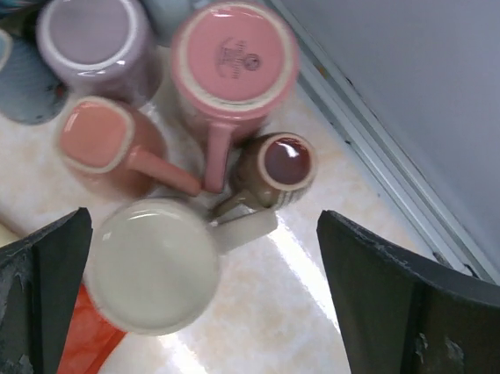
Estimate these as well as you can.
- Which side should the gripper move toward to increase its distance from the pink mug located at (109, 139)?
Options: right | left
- right
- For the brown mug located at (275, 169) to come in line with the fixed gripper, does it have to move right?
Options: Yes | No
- No
